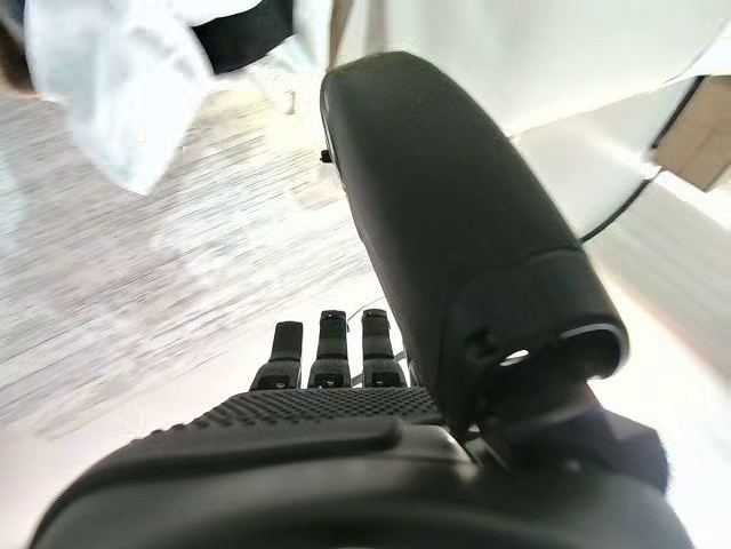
**Is it the surface at (x=104, y=26) or the surface at (x=119, y=116) that's closer to the camera?**
the surface at (x=104, y=26)

**Determine whether the white garment seen at (x=109, y=80) is positioned at a distance of less than 20 cm from the camera. (yes/no)**
no

**From where the camera is, is the surface at (x=91, y=89) the more distant one compared to the surface at (x=593, y=117)? (yes/no)**
no

**please estimate depth for the surface at (x=79, y=17)
In centimeters, please.**
39.4 cm

